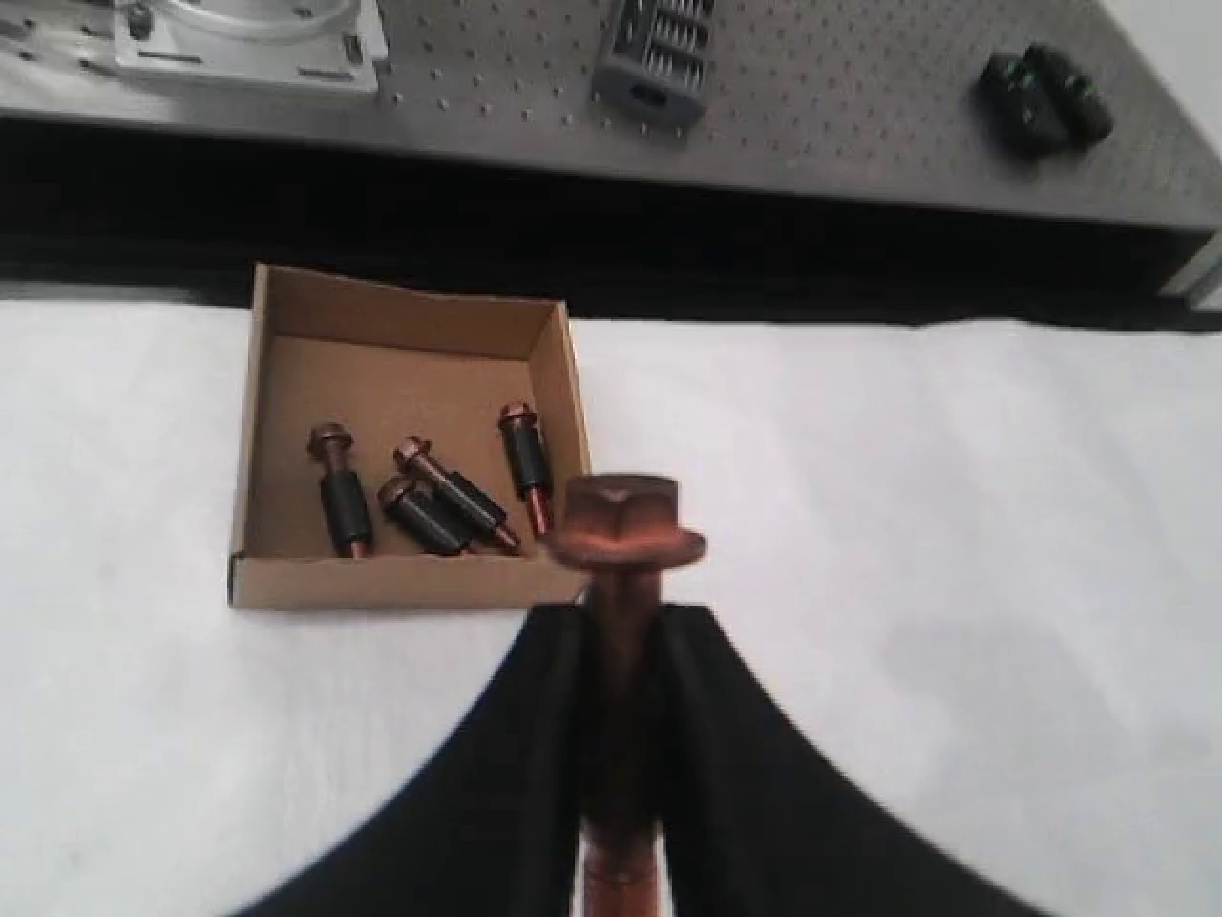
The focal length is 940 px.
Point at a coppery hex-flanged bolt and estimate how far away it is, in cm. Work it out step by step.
Pixel: (478, 507)
Edges: (400, 443), (518, 548)
Apparent size = √((518 − 400)² + (548 − 443)²) = 158 px
Physical size ≈ 7.5 cm
Depth = focal length × physical size ÷ apparent size = 940 × 7.5 ÷ 158 = 44.6 cm
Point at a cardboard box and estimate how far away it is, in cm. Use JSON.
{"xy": [375, 358], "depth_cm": 48.8}
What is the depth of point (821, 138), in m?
0.65
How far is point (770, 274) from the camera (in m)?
0.66
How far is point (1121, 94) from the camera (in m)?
0.85
